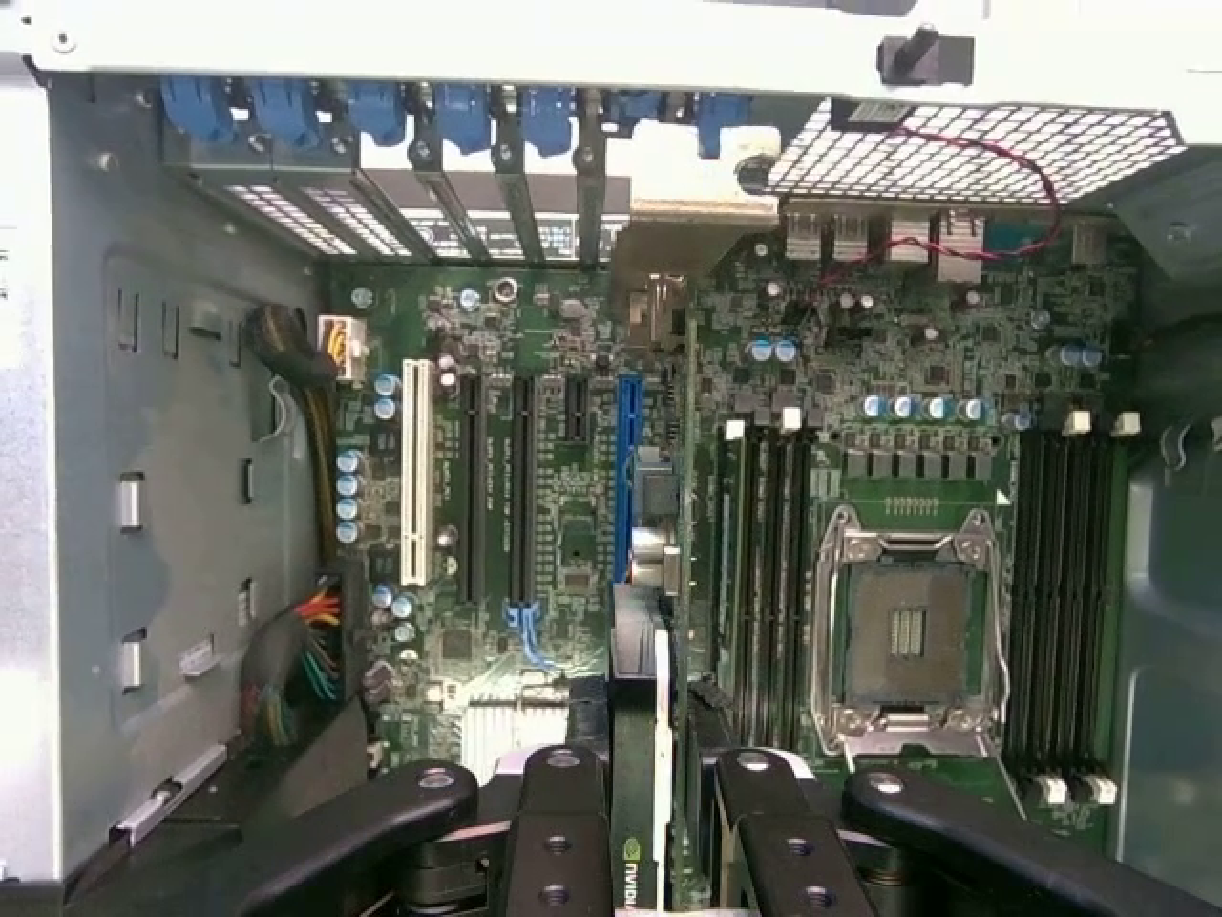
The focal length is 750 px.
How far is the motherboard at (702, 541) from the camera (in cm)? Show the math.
True size ≈ 30.9 cm
Edges: (340, 541), (1112, 541)
Size in pixels = 1112 - 340 = 772 px
Depth = focal length * true size / size in pixels = 750 * 30.9 / 772 = 30.0 cm
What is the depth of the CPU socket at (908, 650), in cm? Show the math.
True size ≈ 8.6 cm
Edges: (906, 745), (912, 531)
Size in pixels = sqrt((912 - 906)^2 + (745 - 531)^2) = 214 px
Depth = focal length * true size / size in pixels = 750 * 8.6 / 214 = 30.1 cm
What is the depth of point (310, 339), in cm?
28.4
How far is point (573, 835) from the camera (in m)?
0.086
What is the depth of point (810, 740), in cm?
30.6
